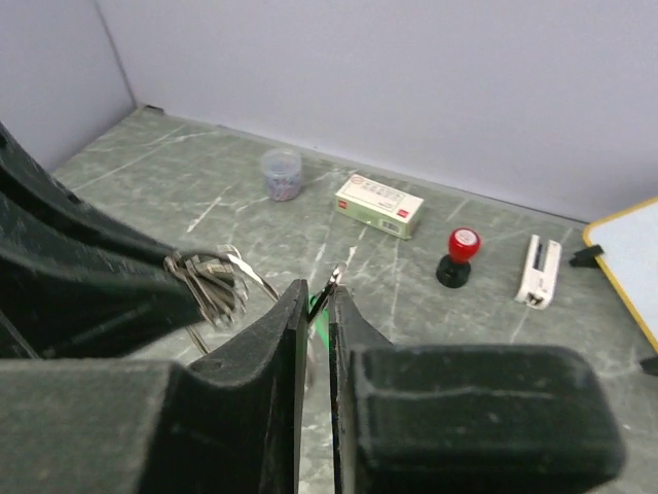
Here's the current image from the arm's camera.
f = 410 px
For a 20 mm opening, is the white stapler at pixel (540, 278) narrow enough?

nope

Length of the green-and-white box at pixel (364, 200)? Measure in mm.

116

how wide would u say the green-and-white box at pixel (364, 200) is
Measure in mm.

60

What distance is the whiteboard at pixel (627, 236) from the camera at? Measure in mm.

496

